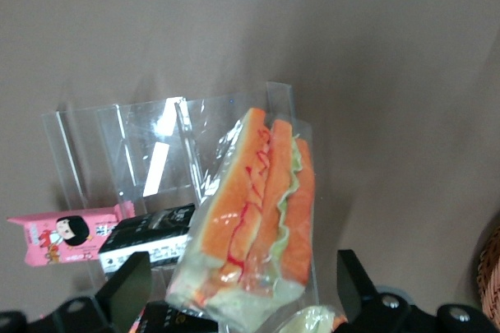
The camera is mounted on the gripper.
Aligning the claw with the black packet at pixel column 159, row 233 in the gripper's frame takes 71 millimeters to the left and 24 millimeters down.
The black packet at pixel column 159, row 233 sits 109 millimeters from the gripper's fingertips.
